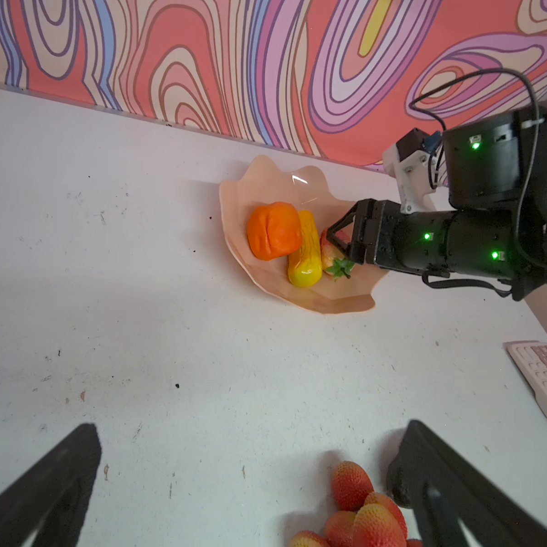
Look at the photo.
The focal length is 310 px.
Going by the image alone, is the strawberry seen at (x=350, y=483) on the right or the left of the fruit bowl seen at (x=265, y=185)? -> right
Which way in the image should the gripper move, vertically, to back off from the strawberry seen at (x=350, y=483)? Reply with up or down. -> up
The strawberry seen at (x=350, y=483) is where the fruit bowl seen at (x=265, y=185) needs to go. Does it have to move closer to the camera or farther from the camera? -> closer
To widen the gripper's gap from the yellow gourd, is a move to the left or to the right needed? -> left
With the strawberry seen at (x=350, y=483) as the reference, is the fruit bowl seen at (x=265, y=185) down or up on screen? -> up
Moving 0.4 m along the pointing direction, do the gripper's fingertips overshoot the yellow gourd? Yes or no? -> yes
